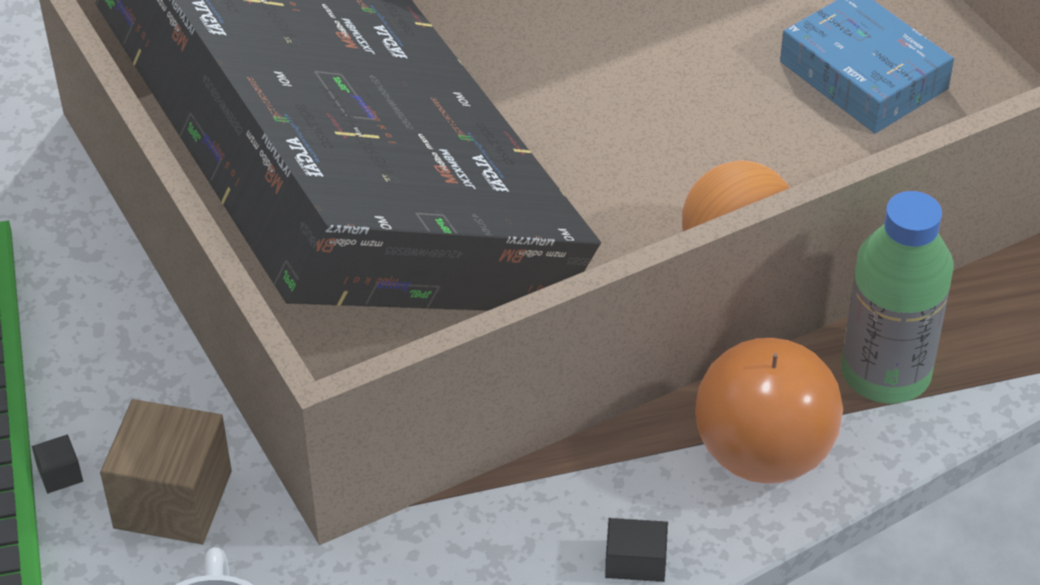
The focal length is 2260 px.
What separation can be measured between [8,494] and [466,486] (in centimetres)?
25.7

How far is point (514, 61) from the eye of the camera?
4.996 feet

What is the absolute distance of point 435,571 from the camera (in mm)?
1246

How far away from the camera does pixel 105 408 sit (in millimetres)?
1326

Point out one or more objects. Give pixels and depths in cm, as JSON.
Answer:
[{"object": "box", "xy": [866, 61], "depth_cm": 147.7}]

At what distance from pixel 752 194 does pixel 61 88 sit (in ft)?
1.511

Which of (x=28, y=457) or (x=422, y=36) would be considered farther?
(x=422, y=36)

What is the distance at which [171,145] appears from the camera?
4.825ft

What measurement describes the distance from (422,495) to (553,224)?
18.1 cm

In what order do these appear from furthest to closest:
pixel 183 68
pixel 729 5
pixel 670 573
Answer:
pixel 729 5
pixel 183 68
pixel 670 573

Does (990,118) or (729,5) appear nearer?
(990,118)

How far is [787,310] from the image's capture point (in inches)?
52.47

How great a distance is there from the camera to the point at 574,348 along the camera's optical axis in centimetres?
125.3

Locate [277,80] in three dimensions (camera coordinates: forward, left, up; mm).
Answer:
(1318, 142, 124)

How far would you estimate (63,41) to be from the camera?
1398mm

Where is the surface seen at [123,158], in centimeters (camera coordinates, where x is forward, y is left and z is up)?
(136.3, 24.0, 8.1)

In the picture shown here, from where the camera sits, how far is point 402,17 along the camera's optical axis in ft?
4.804

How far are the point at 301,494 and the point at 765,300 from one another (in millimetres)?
292
